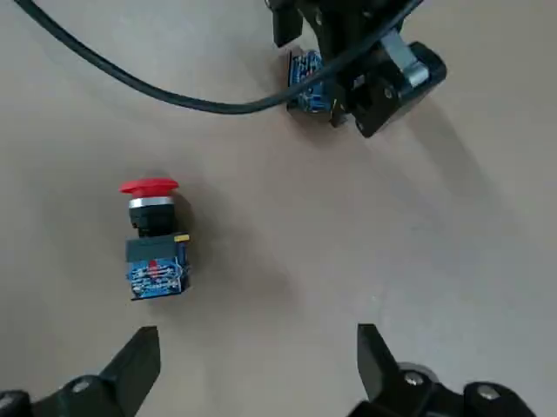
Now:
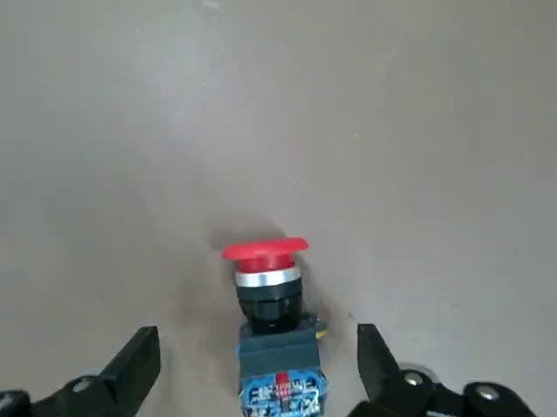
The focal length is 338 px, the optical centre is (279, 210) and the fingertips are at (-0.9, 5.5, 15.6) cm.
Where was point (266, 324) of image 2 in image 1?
[142, 230]
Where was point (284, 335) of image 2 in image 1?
[155, 237]
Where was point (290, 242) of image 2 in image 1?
[163, 181]
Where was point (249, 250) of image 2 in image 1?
[135, 185]
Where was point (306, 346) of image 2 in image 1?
[169, 244]
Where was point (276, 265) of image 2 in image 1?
[152, 194]
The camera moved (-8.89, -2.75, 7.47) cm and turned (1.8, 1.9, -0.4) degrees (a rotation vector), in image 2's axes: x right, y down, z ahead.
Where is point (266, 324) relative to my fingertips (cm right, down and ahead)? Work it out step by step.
In image 1: (142, 230)
Lens distortion: small
Without the rotation = (142, 230) rotated by (-1.8, -1.9, 0.4) degrees = (128, 240)
Disparity in x = 128 − 266 = -138 px
Pixels from centre = 128 − 279 = -151 px
Depth = (focal length × move right − pixels from centre × move ahead) / disparity = (338 × (-8.89) − (-151) × 7.47) / (-138) = (-3004.82 − (-1127.97)) / (-138) = -1876.85 / (-138) = 13.6 cm
Right of the camera = (x − centre x) × depth / focal length = (266 − 279) × 13.6 / 338 = -0.5 cm
Down from the camera = (y − centre y) × depth / focal length = (324 − 210) × 13.6 / 338 = 4.6 cm
From the fingertips = (right, down, depth) − fingertips = (-0.5, 4.6, 13.6) − (-0.9, 5.5, 15.6) = (0.4, -0.9, -2.0) cm
Between the fingers? maybe
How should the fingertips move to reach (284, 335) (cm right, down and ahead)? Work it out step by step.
In image 1: (155, 237)
Lens distortion: small
Without the rotation = (155, 237) rotated by (-1.8, -1.9, 0.4) degrees = (141, 247)
Disparity in x = 141 − 284 = -143 px
Pixels from centre = 141 − 279 = -138 px
Depth = (focal length × move right − pixels from centre × move ahead) / disparity = (338 × (-8.89) − (-138) × 7.47) / (-143) = (-3004.82 − (-1030.86)) / (-143) = -1973.96 / (-143) = 13.8 cm
Right of the camera = (x − centre x) × depth / focal length = (284 − 279) × 13.8 / 338 = 0.2 cm
Down from the camera = (y − centre y) × depth / focal length = (335 − 210) × 13.8 / 338 = 5.1 cm
From the fingertips = (right, down, depth) − fingertips = (0.2, 5.1, 13.8) − (-0.9, 5.5, 15.6) = (1.1, -0.4, -1.8) cm
Between the fingers? yes
